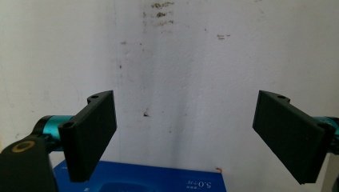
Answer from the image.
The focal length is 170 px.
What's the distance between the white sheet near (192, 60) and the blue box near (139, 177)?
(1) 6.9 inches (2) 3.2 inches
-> (1)
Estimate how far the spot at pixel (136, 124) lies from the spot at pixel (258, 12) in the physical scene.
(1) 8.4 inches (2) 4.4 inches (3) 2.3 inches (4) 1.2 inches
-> (1)
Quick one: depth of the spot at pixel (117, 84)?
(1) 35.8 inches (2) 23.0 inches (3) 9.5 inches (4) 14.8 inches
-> (3)
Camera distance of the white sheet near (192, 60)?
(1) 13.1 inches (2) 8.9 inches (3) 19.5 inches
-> (2)
